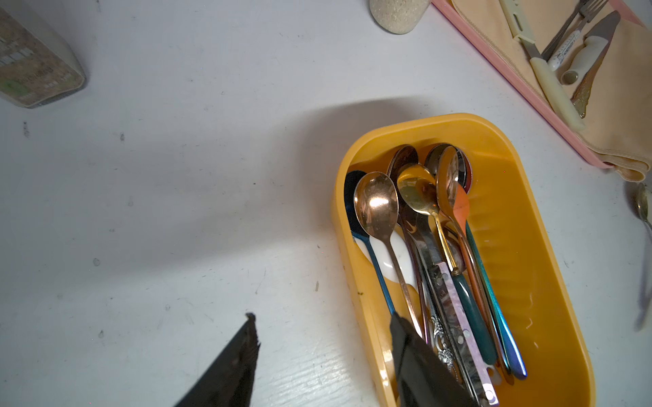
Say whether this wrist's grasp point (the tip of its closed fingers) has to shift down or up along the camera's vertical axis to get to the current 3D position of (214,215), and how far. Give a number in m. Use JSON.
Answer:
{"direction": "up", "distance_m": 0.038}

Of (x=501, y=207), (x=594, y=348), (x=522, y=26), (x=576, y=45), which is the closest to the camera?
(x=501, y=207)

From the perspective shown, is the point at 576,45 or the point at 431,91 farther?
the point at 576,45

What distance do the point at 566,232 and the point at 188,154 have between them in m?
0.418

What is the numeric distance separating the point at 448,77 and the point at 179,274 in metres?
0.335

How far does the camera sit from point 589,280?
26.8 cm

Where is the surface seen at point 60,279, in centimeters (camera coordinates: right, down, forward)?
(-19.0, 5.4, 16.3)

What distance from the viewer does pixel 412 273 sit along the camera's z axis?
0.202m

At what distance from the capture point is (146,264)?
176 millimetres

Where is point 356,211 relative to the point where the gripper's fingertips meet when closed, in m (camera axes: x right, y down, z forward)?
(0.026, -0.041, 0.092)

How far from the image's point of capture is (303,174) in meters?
0.214

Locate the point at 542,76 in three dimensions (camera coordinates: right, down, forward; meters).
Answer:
(0.275, -0.146, 0.288)

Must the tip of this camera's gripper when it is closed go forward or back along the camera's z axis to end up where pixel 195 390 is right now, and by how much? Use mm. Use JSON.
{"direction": "back", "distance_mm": 35}

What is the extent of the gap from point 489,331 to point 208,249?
0.834 feet

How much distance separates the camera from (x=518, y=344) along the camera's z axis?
211 millimetres

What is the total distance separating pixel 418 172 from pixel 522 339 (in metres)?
0.173

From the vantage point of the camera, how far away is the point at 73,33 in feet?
0.624

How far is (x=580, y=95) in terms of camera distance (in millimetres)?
302

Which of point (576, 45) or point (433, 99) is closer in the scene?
point (433, 99)

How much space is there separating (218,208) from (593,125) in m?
0.464

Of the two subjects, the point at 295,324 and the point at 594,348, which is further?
the point at 594,348

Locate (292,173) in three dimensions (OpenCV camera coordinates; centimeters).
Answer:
(-2.9, -2.2, 21.2)

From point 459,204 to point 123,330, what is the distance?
28.6 cm

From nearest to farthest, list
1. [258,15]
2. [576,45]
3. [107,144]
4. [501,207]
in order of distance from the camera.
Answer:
[107,144], [501,207], [258,15], [576,45]

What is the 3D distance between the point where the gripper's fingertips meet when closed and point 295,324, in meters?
0.111

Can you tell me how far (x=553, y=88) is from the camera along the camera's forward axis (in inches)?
11.19

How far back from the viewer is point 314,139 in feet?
0.727
